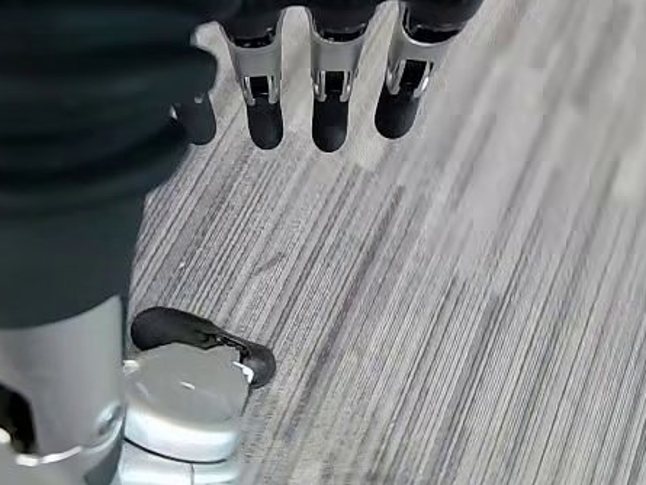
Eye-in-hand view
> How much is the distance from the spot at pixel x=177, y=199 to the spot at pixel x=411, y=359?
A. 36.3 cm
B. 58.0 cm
A
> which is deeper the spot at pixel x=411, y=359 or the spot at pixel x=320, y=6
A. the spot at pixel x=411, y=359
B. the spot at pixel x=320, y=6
A
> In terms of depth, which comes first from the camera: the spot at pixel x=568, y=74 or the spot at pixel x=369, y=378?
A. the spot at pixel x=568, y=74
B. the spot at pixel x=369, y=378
B
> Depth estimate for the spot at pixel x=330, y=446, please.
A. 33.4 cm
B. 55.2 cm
B
